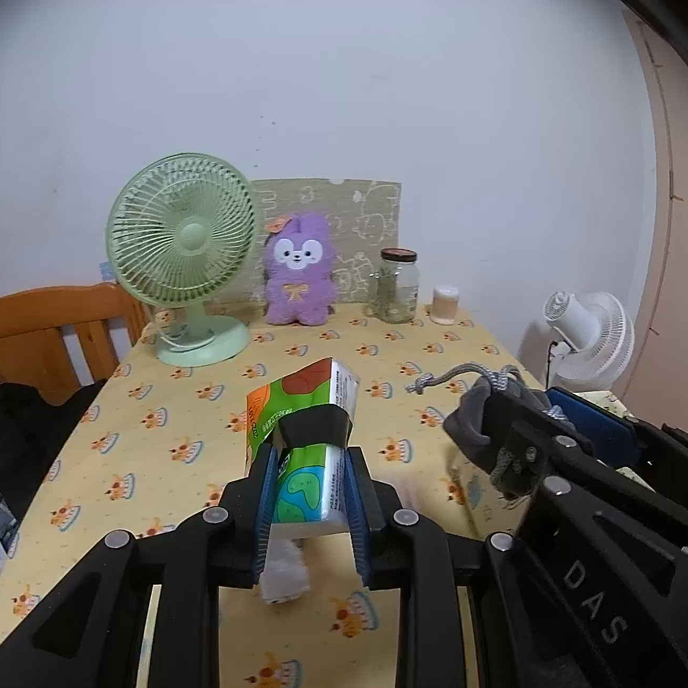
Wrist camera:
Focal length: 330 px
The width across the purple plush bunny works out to 0.13 metres.
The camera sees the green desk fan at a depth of 0.35 metres.
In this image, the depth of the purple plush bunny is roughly 0.58 metres.
